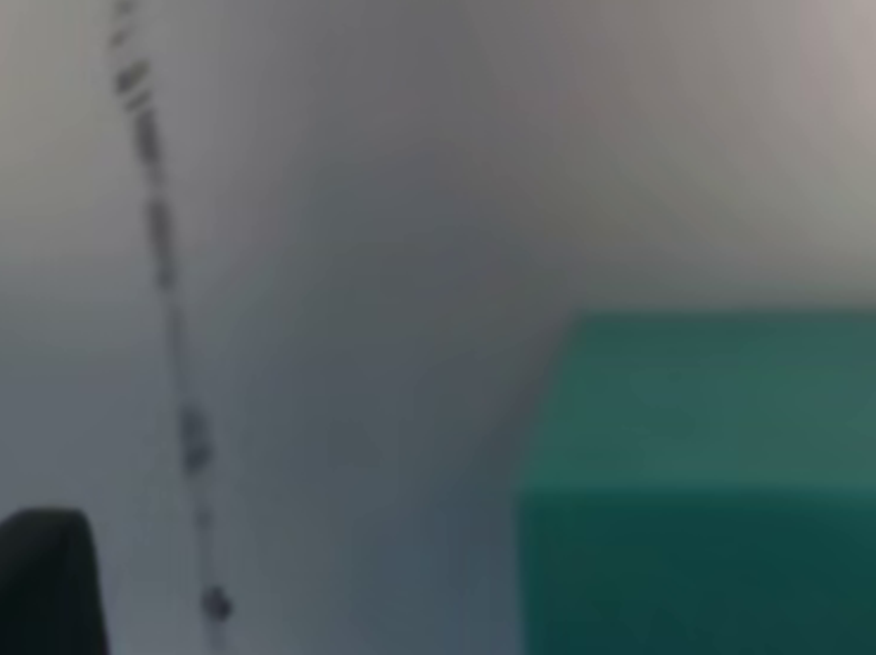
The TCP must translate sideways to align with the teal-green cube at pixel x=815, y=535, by 0.4 in right.
